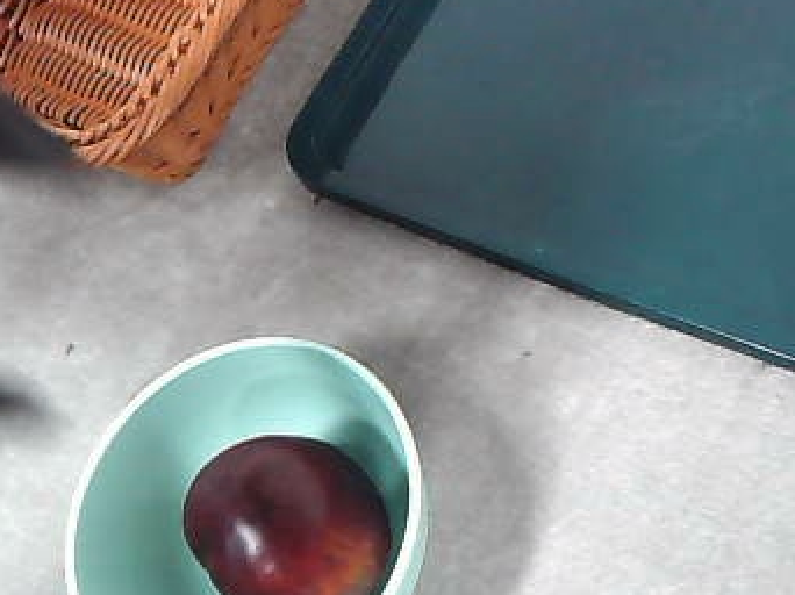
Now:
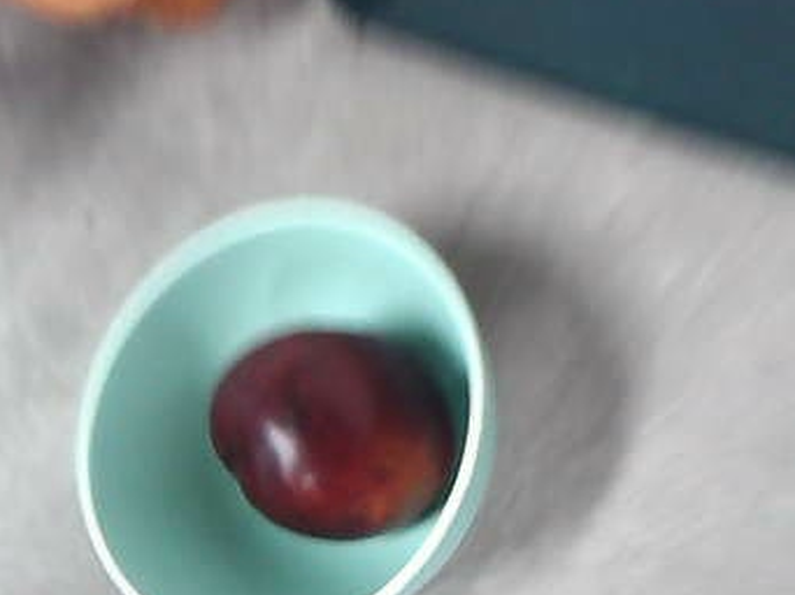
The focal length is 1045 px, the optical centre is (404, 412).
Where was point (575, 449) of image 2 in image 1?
[491, 548]
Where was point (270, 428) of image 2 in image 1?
[239, 520]
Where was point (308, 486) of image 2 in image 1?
[268, 572]
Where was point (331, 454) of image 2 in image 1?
[289, 544]
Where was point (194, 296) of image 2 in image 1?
[173, 407]
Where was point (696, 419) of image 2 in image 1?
[591, 523]
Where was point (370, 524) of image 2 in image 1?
out of view
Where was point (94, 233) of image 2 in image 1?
[72, 358]
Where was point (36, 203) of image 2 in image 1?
[19, 331]
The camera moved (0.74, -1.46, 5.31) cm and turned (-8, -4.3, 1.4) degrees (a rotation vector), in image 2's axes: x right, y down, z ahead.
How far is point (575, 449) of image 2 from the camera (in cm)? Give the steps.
In image 1: (491, 548)
Lens distortion: small
Without the rotation = (491, 548) rotated by (8, 4.3, -1.4) degrees = (571, 399)
Shift in y = 399 − 449 = -50 px
Pixels from centre = 399 − 412 = -13 px
Depth = (focal length × move down − pixels from centre × move ahead) ÷ shift = (1045 × (-1.46) − (-13) × 5.31) ÷ (-50) = (-1525.7 − (-69.03)) ÷ (-50) = -1456.67 ÷ (-50) = 29.1 cm
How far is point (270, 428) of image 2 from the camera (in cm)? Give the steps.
In image 1: (239, 520)
Lens distortion: small
Without the rotation = (239, 520) rotated by (8, 4.3, -1.4) degrees = (320, 376)
Shift in y = 376 − 428 = -52 px
Pixels from centre = 376 − 412 = -36 px
Depth = (focal length × move down − pixels from centre × move ahead) ÷ shift = (1045 × (-1.46) − (-36) × 5.31) ÷ (-52) = (-1525.7 − (-191.16)) ÷ (-52) = -1334.54 ÷ (-52) = 25.7 cm
